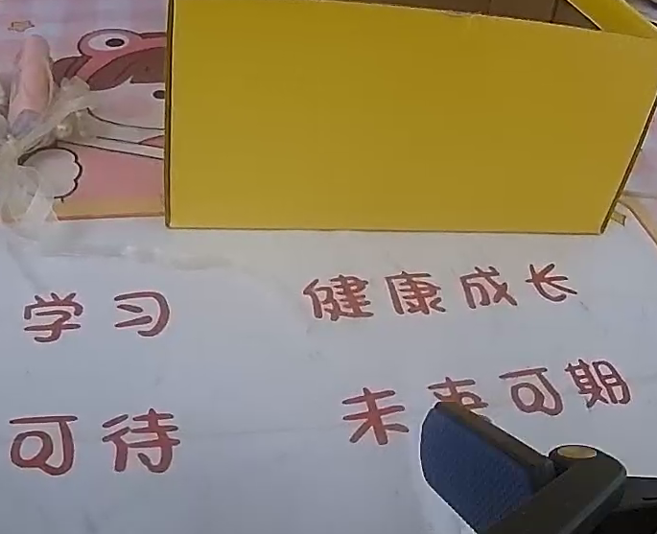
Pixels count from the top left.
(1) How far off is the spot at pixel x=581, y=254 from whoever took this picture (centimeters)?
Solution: 37.4 cm
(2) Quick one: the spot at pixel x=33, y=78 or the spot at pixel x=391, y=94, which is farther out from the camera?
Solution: the spot at pixel x=33, y=78
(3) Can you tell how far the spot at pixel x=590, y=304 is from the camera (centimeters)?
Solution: 34.4 cm
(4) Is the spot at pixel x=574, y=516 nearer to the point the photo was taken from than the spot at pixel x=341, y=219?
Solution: yep
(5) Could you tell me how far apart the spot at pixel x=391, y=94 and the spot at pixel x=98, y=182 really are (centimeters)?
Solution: 15.8 cm
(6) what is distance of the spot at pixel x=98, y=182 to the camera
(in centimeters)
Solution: 35.4 cm
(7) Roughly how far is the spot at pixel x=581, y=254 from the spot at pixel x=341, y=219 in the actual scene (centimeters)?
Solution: 13.6 cm
